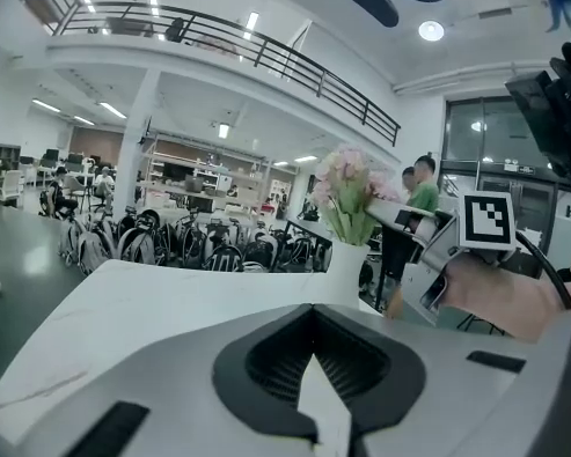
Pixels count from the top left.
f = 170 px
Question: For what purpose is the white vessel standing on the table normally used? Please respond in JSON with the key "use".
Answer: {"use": "holding flowers"}

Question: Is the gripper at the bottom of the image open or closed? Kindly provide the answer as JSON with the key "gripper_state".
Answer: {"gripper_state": "open"}

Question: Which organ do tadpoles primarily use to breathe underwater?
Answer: Their gills

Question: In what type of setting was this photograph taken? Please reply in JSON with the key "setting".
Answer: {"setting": "a large indoor workspace with an upper balcony"}

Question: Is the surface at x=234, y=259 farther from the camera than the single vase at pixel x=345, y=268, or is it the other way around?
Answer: The surface at x=234, y=259, it's more distant.

